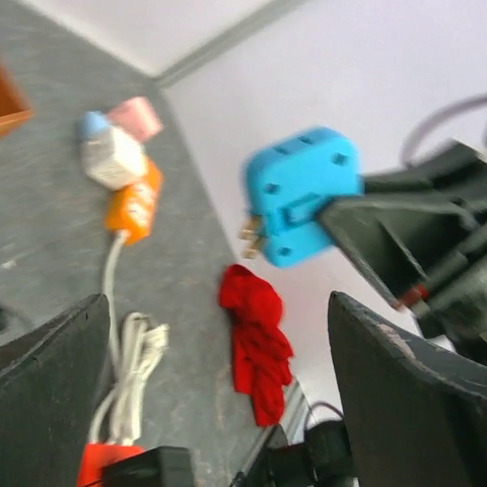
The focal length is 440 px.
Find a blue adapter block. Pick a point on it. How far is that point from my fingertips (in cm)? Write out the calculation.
Where the fingertips would meet: at (216, 299), depth ≈ 14.9 cm
Blue adapter block: at (302, 171), depth ≈ 20.4 cm
Forward = object depth − fingertip depth = 20.4 − 14.9 = 5.5 cm
Right of the fingertips ≈ 3.9 cm
Down from the fingertips ≈ -5.2 cm
Distance = √(forward² + right² + down²) = √(5.5² + 3.9² + (-5.2)²) = 8.5 cm
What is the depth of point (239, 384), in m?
0.688
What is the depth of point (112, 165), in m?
0.553
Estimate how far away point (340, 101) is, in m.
0.881
